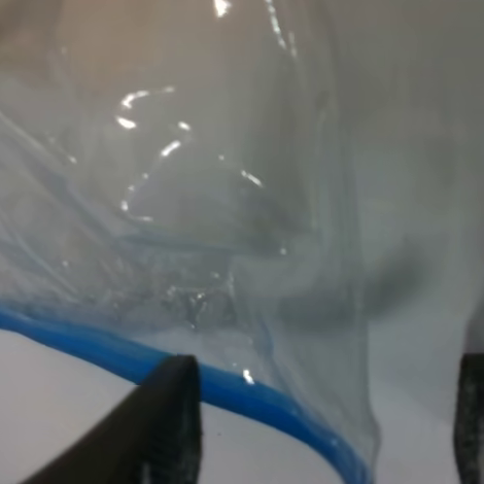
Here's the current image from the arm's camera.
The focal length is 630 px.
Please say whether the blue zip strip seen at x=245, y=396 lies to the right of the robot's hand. No.
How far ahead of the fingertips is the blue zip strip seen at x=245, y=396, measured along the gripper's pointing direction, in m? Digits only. 0.028
